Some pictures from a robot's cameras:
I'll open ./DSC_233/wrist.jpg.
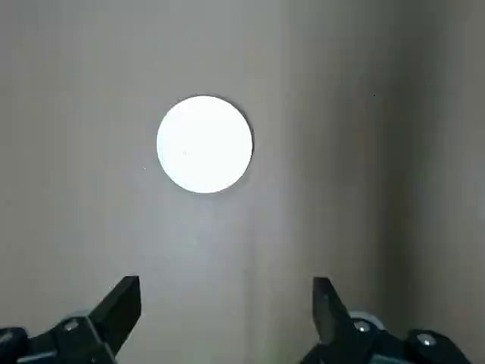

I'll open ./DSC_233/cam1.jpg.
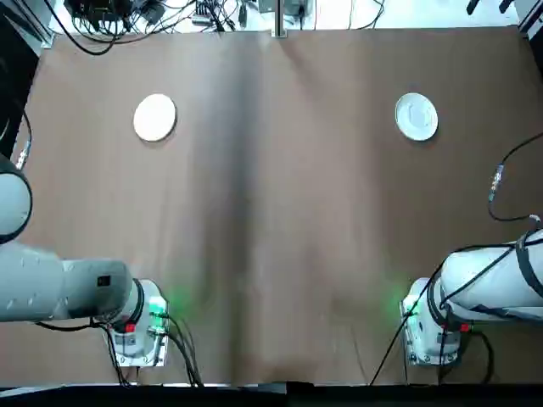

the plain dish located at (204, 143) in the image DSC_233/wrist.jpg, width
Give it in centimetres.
18.9 cm
